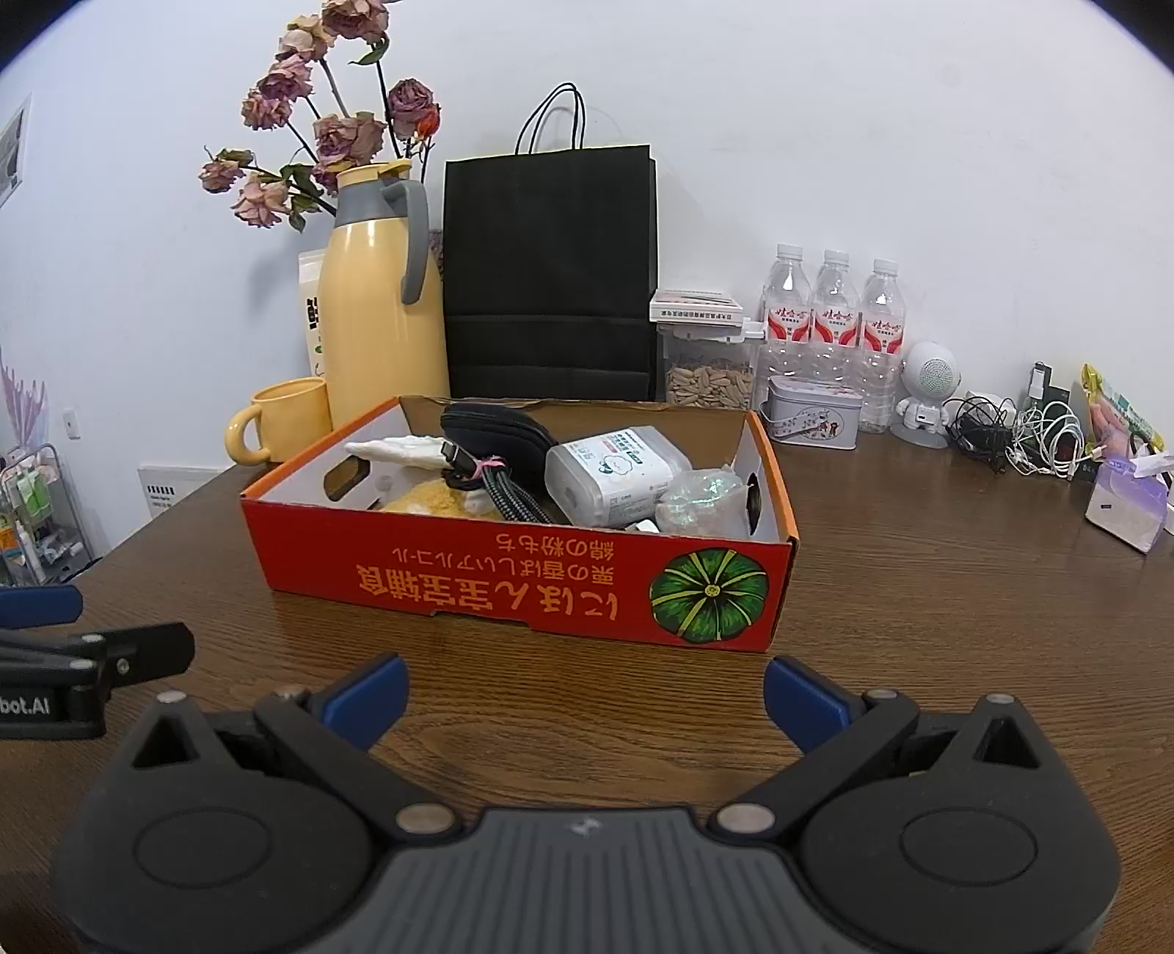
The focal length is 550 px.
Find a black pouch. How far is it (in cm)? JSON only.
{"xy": [491, 432], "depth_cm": 33.8}
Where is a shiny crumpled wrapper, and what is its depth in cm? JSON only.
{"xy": [700, 503], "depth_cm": 31.7}
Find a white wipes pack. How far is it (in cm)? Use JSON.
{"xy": [615, 471], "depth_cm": 35.0}
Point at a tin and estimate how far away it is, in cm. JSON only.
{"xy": [809, 417], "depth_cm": 56.0}
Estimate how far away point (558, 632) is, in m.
0.295
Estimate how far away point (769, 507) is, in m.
0.307
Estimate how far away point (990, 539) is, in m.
0.389
